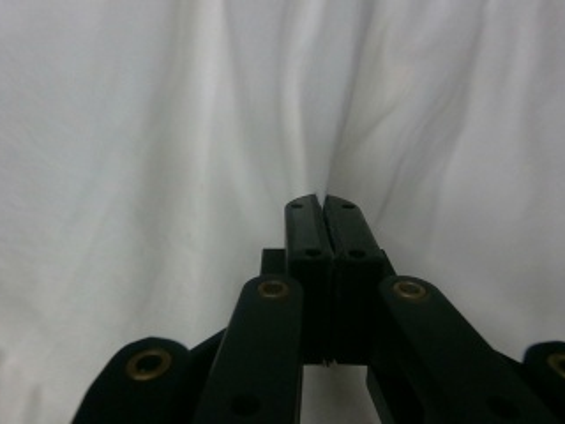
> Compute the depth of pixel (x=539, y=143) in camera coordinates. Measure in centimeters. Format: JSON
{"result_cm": 15.8}
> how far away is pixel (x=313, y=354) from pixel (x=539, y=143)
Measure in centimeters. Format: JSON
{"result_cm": 13.9}
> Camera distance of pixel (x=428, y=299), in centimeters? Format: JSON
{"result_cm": 7.0}
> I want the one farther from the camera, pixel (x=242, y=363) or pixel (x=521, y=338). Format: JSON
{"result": "pixel (x=521, y=338)"}
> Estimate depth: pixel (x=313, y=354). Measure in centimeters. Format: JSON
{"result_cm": 8.2}
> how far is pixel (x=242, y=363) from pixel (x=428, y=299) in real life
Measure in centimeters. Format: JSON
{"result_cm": 3.6}
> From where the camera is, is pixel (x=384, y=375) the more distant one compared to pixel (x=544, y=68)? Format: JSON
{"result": false}
